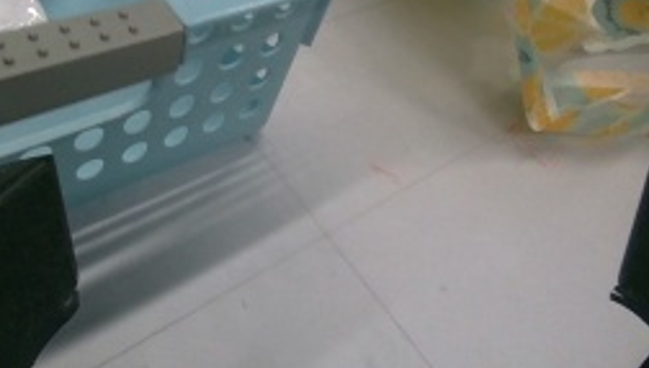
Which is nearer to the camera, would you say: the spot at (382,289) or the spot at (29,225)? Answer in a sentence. The nearer to the camera, of the spot at (382,289) and the spot at (29,225), is the spot at (29,225).
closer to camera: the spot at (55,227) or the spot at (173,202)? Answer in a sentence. In this photo, of the spot at (55,227) and the spot at (173,202), the one closer to the camera is the spot at (55,227).
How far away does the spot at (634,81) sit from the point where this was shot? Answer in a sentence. The spot at (634,81) sits 283 mm from the camera.
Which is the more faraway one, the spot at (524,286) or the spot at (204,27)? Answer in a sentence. Of the two, the spot at (524,286) and the spot at (204,27), the farther is the spot at (524,286).
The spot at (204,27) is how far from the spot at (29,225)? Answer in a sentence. The distance of the spot at (29,225) from the spot at (204,27) is about 74 mm.
